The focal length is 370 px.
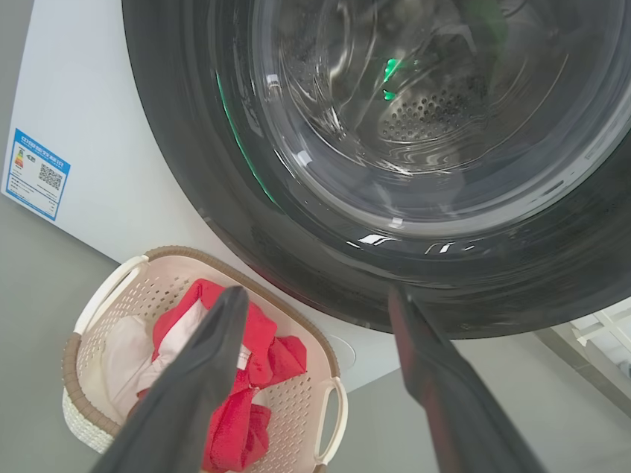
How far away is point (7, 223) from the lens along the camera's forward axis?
1.411ft

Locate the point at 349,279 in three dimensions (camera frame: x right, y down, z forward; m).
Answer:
(0.039, 0.049, 0.401)

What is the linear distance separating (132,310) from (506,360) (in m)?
1.23

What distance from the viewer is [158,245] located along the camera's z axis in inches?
18.24

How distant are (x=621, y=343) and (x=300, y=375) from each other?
179.9cm

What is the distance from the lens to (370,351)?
20.23 inches

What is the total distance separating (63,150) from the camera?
1.315ft

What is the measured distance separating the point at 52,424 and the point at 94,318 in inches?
4.50

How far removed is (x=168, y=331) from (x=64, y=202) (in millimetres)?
208

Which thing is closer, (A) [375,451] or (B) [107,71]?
(B) [107,71]

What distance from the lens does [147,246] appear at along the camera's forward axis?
46.7 cm

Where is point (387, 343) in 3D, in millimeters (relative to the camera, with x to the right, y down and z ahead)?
(102, 150, 495)

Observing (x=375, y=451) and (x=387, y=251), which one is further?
(x=375, y=451)

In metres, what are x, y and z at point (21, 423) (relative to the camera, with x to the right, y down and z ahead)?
(-0.288, 0.183, 0.333)

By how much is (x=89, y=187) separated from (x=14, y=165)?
3.60 inches

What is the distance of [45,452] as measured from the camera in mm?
332

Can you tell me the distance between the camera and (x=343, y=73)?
37.1cm

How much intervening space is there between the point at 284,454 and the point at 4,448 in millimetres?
297

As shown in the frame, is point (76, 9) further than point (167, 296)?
No

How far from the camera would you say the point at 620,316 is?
1498 mm

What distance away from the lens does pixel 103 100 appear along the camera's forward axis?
1.191 feet
